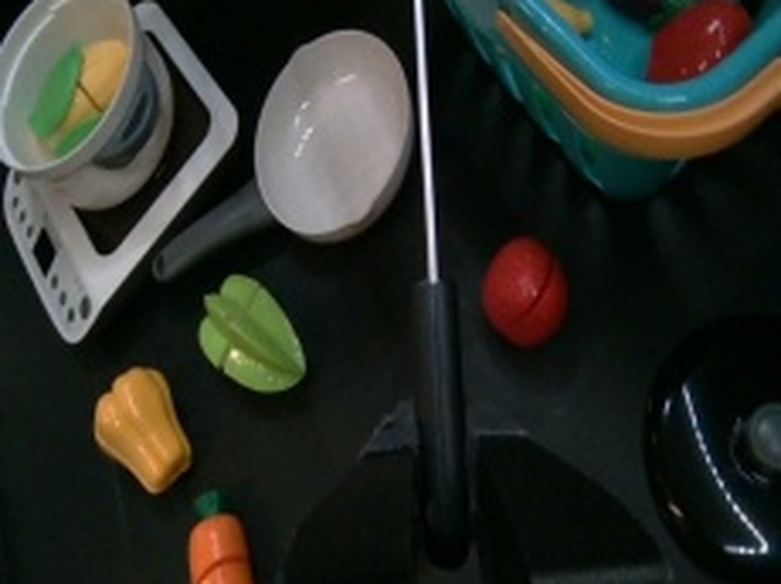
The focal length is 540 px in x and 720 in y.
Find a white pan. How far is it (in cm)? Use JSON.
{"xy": [334, 134], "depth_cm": 40.5}
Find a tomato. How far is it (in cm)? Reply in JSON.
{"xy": [524, 286], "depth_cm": 31.9}
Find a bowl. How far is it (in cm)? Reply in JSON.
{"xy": [83, 83], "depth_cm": 41.1}
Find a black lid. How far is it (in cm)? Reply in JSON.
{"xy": [758, 439], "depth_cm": 27.5}
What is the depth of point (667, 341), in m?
0.322
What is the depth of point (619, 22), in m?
0.374
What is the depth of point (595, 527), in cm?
7.9
